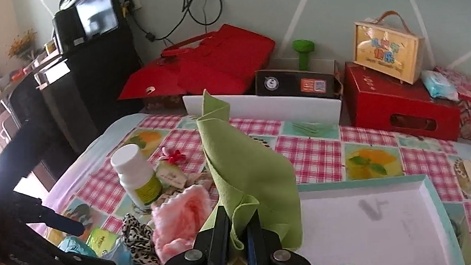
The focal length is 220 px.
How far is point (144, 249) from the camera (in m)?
0.234
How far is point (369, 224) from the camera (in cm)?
24.7
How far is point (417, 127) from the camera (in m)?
0.409
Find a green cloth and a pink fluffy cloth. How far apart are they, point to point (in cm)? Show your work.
Green cloth: at (253, 177), depth ≈ 11.6 cm
Pink fluffy cloth: at (181, 216), depth ≈ 25.0 cm
Difference across the image ≈ 9.5 cm
Depth difference = 25.0 − 11.6 = 13.4 cm
Total distance = √(difference across the image² + depth difference²) = √(9.5² + 13.4²) = 16.4 cm
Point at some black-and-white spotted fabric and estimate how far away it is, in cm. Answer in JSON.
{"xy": [137, 235], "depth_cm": 24.2}
